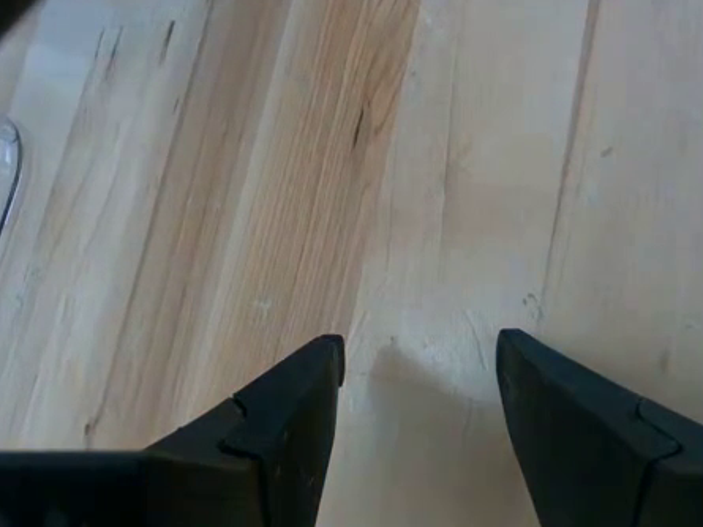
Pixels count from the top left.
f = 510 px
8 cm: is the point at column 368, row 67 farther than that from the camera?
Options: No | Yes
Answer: Yes
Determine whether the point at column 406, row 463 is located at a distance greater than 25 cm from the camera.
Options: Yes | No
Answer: No
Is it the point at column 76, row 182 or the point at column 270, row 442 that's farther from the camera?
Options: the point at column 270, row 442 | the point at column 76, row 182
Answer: the point at column 76, row 182
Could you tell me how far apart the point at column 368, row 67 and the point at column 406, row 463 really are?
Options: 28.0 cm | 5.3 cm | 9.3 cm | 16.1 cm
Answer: 9.3 cm
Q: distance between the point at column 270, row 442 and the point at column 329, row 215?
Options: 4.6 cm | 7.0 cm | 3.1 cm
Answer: 7.0 cm
